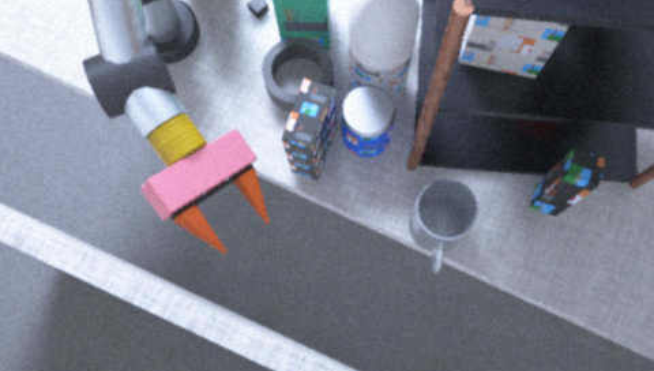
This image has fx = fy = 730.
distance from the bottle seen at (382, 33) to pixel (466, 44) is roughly twelve centimetres
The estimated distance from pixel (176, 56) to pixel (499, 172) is fifty centimetres.
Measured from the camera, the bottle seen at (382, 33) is eighty-five centimetres away.
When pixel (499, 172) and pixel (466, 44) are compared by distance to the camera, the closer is pixel (466, 44).
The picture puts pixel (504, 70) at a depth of eighty-two centimetres.
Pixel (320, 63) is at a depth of one hundred nine centimetres.
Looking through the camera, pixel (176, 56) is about one hundred ten centimetres away.
